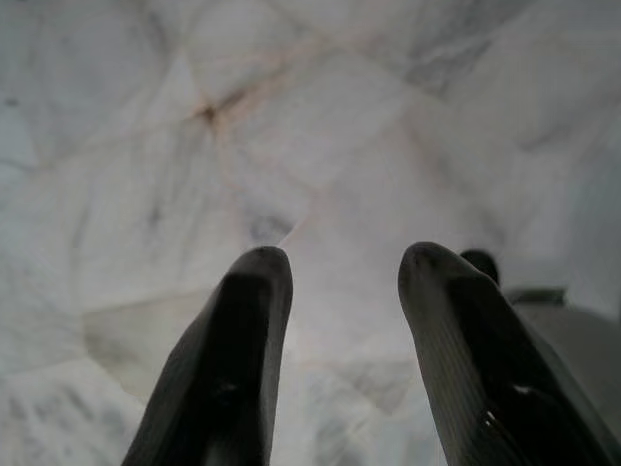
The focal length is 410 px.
**Could you estimate how far pixel (125, 66) is from the camera?**
0.833 meters.

**Depth-wise, which is further back, pixel (374, 360) or pixel (45, 258)?**
Pixel (45, 258).

**Let me check the distance from pixel (417, 161) to pixel (374, 360).**
0.336 meters.

**Assess if pixel (556, 194) is at a larger distance from the camera than pixel (7, 229). Reply YES or NO.**
NO.

**How far are pixel (274, 136) and pixel (7, 229) from each other?**
0.659 meters.

**How far away does pixel (274, 136) sit from the point where this was shot?**
0.719 meters.

**What's the depth to pixel (417, 161)?**
0.652 meters.

